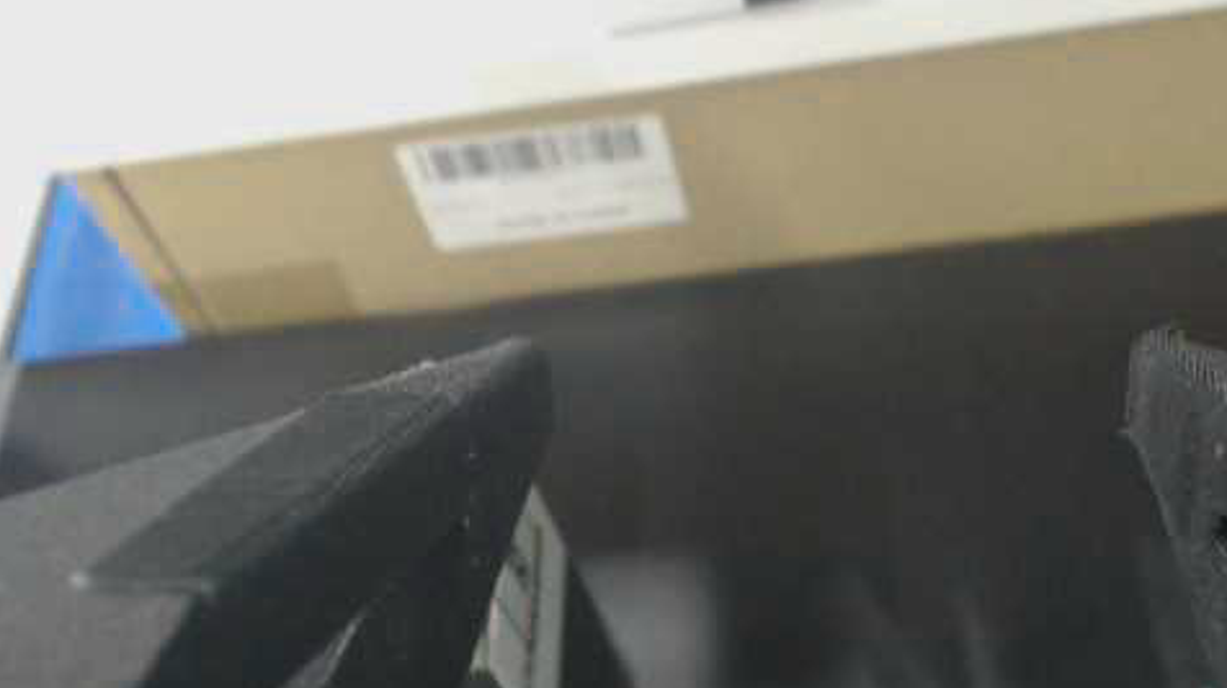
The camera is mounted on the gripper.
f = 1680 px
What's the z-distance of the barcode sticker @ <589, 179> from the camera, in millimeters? The barcode sticker @ <589, 179> has a depth from the camera of 433 mm.
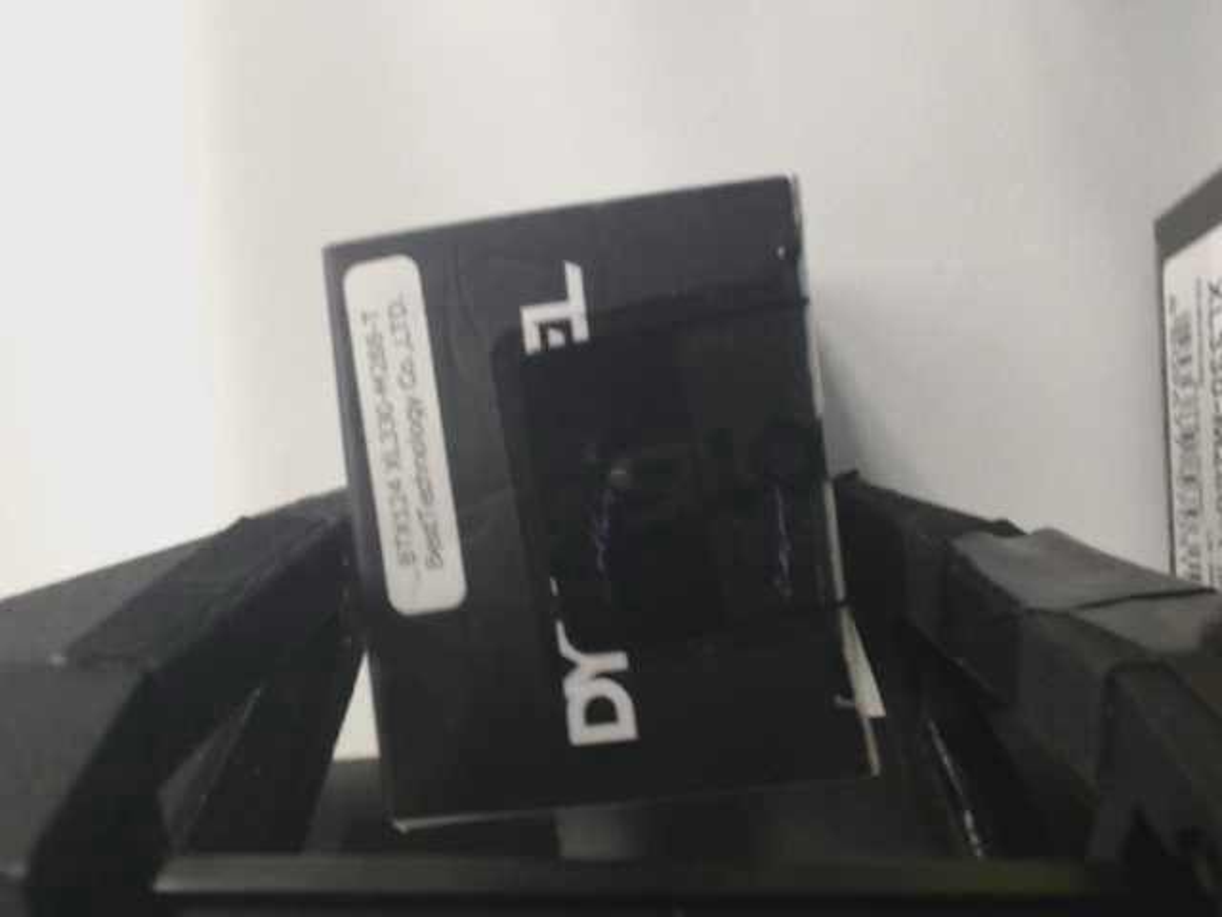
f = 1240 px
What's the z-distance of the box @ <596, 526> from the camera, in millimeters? The box @ <596, 526> has a depth from the camera of 126 mm.
